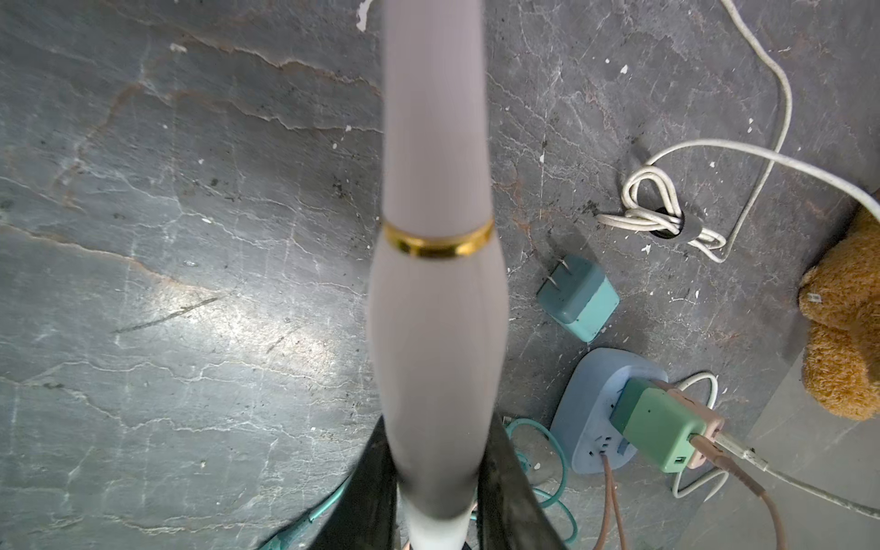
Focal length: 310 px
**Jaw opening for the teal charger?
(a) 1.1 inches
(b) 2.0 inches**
(b)

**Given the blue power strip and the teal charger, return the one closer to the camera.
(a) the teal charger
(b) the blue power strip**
(a)

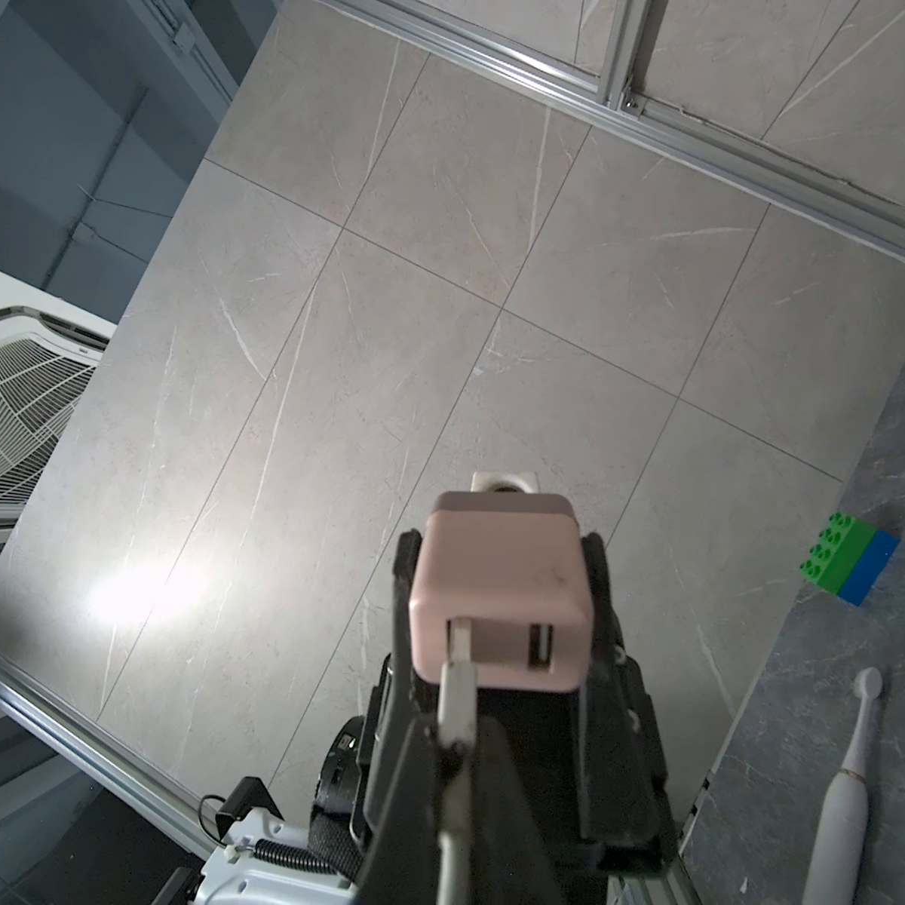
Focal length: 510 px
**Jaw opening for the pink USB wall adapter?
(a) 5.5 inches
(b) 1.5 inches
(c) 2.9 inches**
(b)

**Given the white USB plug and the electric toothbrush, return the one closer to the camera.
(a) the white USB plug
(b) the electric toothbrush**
(a)

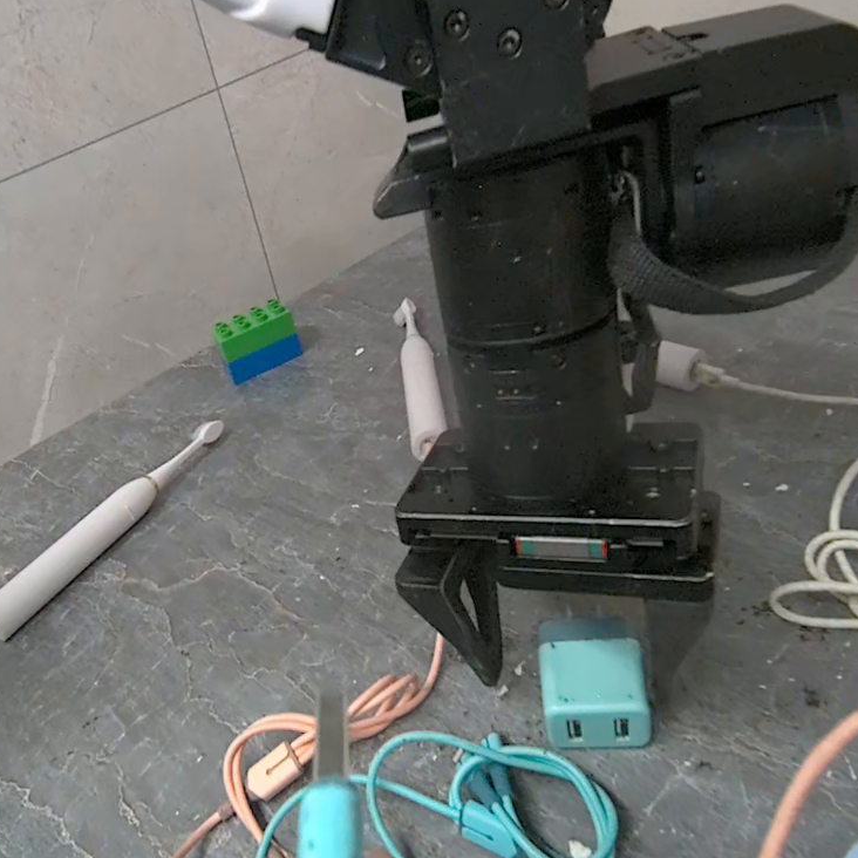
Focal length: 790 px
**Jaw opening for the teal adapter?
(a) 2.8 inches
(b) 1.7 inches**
(b)

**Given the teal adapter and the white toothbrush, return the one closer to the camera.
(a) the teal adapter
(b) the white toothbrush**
(a)

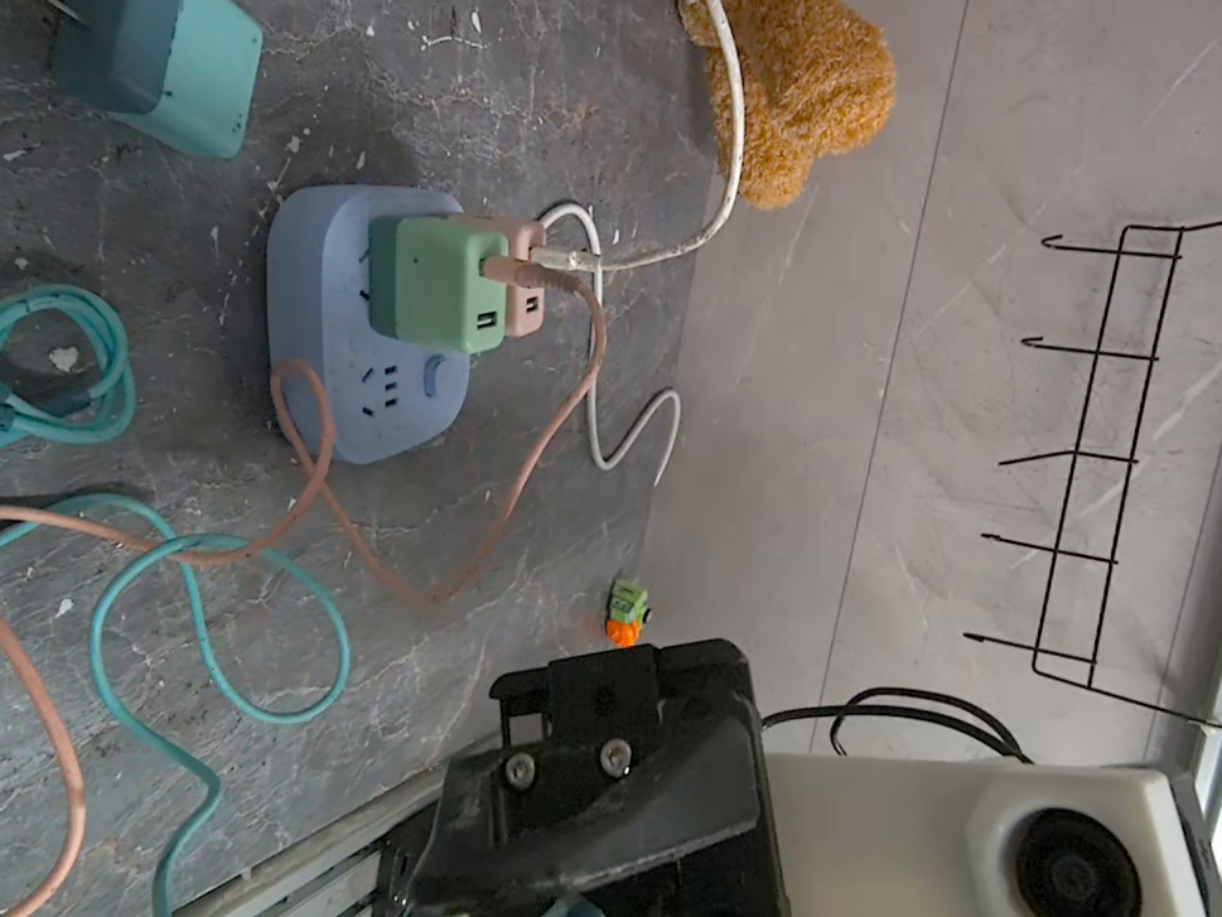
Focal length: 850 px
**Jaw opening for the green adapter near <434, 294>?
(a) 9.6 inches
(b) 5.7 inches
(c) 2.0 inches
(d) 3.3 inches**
(c)

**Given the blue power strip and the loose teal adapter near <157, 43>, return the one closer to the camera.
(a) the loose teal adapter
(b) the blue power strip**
(a)

